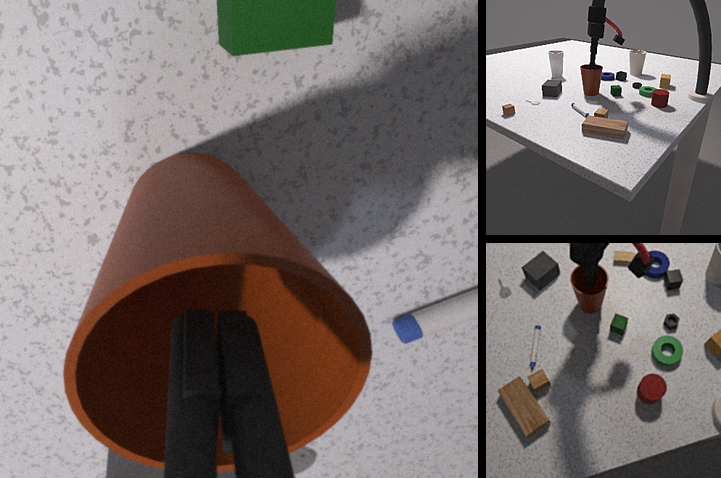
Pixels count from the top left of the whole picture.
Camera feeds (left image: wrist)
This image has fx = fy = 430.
To point the jaws dead-on at the key, how much should they move horizontally and vertically in the gripper frame?
[1] 7.3 centimetres to the right / 18.5 centimetres down
[2] 7.3 centimetres to the left / 18.5 centimetres up
[3] 7.3 centimetres to the left / 18.5 centimetres down
[4] 7.3 centimetres to the right / 18.5 centimetres up

1

If we only count the gripper's forward direction, how far is the key from the fingertips?
[1] 16.2 centimetres
[2] 39.2 centimetres
[3] 10.4 centimetres
[4] 25.2 centimetres

3

How much approach distance remains between the fingertips and the cup at [136, 333]?

2.6 centimetres.

What is the lateral distance, with direction, from the gripper tips to the cup at [136, 333]?
[1] 2.7 centimetres to the right
[2] 2.7 centimetres to the left

2

